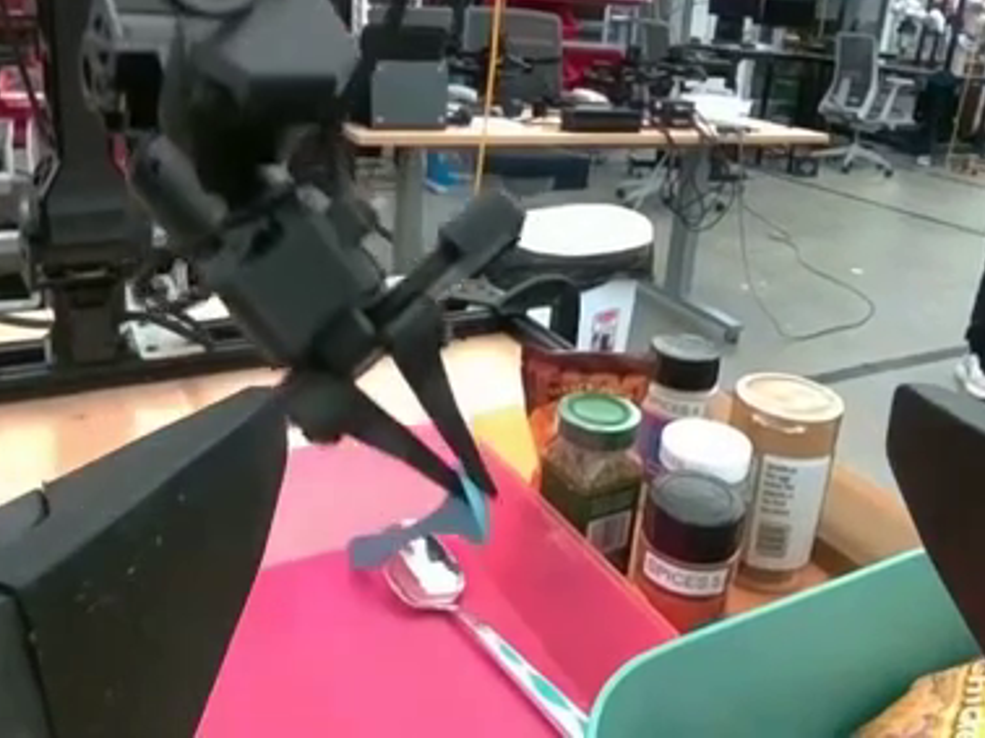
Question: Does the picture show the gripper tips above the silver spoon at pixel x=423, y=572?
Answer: Yes.

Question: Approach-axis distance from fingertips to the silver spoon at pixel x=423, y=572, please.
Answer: Roughly 27.5 centimetres ahead of the tips.

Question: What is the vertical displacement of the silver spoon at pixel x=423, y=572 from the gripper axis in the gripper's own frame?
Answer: Go 25.5 centimetres down.

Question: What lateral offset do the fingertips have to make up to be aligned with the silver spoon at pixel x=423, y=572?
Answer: 5.5 centimetres left, approximately.

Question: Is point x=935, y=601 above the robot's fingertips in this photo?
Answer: No.

